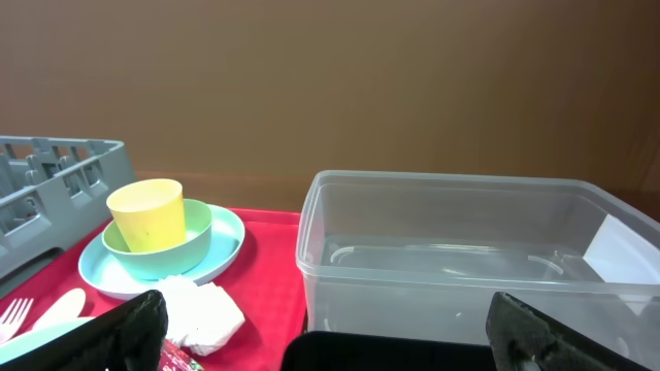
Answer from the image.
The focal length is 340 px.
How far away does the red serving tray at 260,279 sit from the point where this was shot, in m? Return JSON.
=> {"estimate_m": 0.376}
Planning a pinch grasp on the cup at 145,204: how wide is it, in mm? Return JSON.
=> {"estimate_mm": 69}
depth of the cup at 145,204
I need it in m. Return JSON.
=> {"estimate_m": 0.355}
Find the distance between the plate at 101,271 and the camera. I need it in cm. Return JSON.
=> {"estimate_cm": 36.7}
